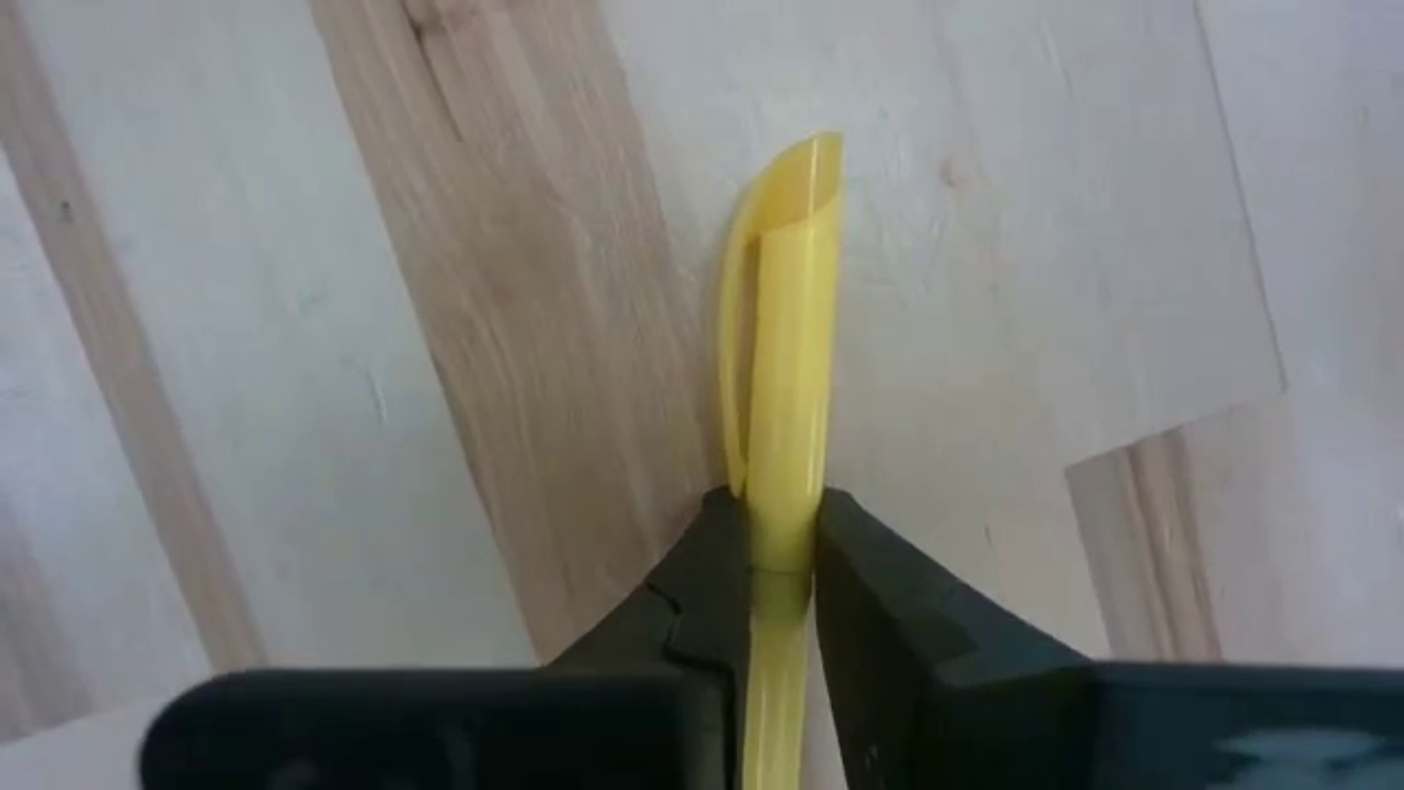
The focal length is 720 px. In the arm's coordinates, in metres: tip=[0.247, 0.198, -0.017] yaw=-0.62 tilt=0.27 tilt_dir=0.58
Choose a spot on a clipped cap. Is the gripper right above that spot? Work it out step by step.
Clipped cap: pixel (782, 510)
Spot straight below the gripper: (775, 521)
Error right in the image ≈ -0.002 m
Error up in the image ≈ 0.005 m
Image right, in the arm's axes = (cos(yaw), sin(yaw)) = (cos(-0.62), sin(-0.62)) = (0.814, -0.581)
Image up, in the arm's axes = (-sin(yaw), cos(yaw)) = (0.581, 0.814)
Move = error right · image right + error up · image up = -0.002 · (0.814, -0.581) + 0.005 · (0.581, 0.814) = (0.001, 0.005) m
Target = tip + move = (0.247, 0.198) + (0.001, 0.005) = (0.248, 0.203) m
Distance to move = √(0.001² + 0.005²) = 0.005 m
Lined up (within 0.02 m)? 0.005 < 0.02, so yes
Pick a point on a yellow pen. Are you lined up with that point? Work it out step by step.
Yellow pen: pixel (793, 330)
Spot straight below the gripper: (775, 521)
Error right in the image ≈ 0.000 m
Error up in the image ≈ 0.028 m
Image right, in the arm's axes = (cos(yaw), sin(yaw)) = (cos(-0.62), sin(-0.62)) = (0.814, -0.581)
Image up, in the arm's axes = (-sin(yaw), cos(yaw)) = (0.581, 0.814)
Move = error right · image right + error up · image up = 0.000 · (0.814, -0.581) + 0.028 · (0.581, 0.814) = (0.016, 0.023) m
Target = tip + move = (0.247, 0.198) + (0.016, 0.023) = (0.263, 0.221) m
Distance to move = √(0.016² + 0.023²) = 0.028 m
Lined up (within 0.02 m)? 0.028 ≥ 0.02, so no
